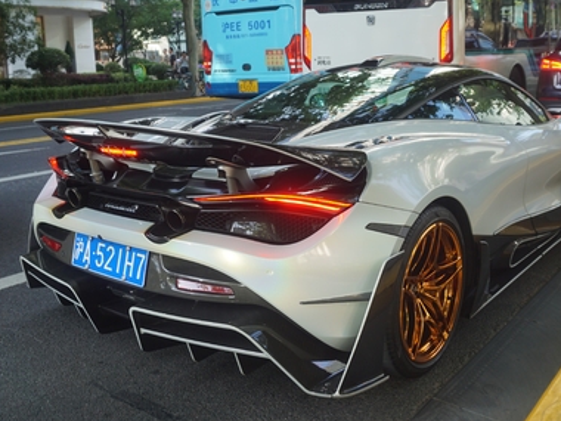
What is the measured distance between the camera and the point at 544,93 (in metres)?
9.57

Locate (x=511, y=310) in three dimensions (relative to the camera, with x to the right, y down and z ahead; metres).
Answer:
(1.29, 0.56, 3.86)

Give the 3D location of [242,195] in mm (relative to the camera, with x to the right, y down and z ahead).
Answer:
(-139, -56, 2581)

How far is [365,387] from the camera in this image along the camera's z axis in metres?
2.60

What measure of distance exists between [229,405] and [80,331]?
3.55 feet

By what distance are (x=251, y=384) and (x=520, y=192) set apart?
72.8 inches

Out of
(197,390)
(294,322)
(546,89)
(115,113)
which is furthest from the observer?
(115,113)

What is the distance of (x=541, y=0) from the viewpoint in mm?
12572

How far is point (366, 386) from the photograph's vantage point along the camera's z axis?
261 centimetres

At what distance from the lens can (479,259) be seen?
3.30m

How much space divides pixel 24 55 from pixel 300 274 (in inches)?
871

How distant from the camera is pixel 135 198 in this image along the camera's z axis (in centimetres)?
283

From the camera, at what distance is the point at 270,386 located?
306cm

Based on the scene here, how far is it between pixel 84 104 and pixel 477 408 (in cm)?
1837

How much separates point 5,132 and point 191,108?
6.13 m

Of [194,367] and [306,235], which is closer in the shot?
[306,235]

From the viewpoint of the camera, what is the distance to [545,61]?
31.6 ft

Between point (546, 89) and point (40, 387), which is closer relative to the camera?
point (40, 387)

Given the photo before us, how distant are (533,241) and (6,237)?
12.4 ft

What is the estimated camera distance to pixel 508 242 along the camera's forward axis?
363cm

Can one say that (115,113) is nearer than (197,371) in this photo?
No

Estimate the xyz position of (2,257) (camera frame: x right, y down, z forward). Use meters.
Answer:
(-1.90, 0.32, 4.82)

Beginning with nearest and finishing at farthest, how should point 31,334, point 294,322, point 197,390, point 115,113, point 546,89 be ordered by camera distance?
point 294,322 < point 197,390 < point 31,334 < point 546,89 < point 115,113
